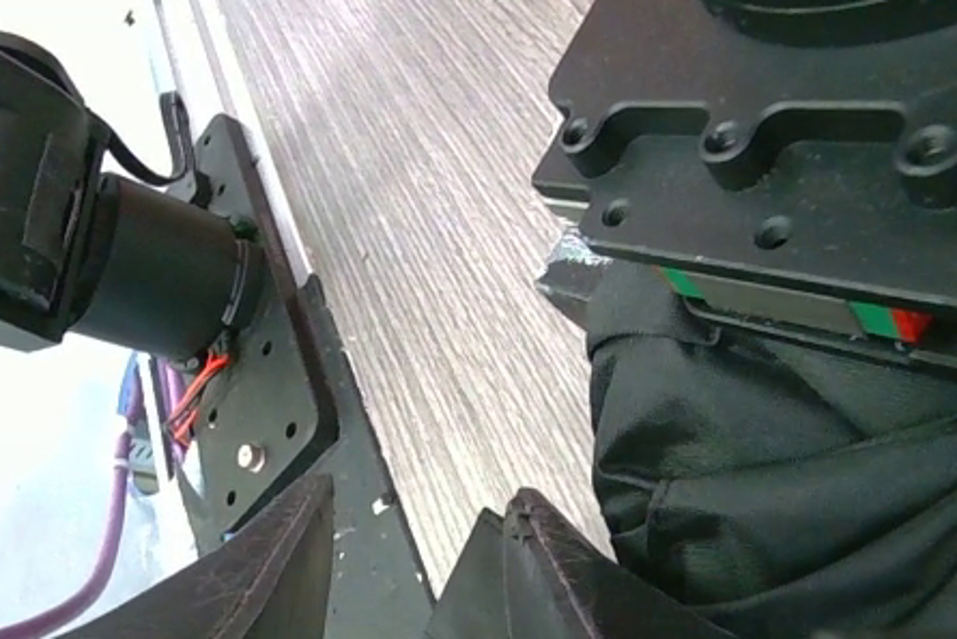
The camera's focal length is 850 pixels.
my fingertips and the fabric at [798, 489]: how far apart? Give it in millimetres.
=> 68 millimetres
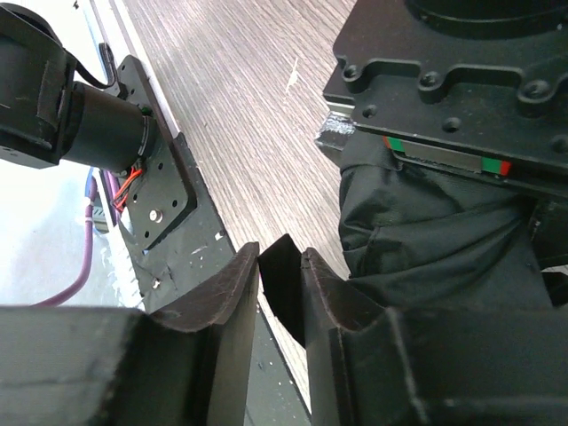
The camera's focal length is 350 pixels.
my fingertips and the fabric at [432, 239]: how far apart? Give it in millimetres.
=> 69 millimetres
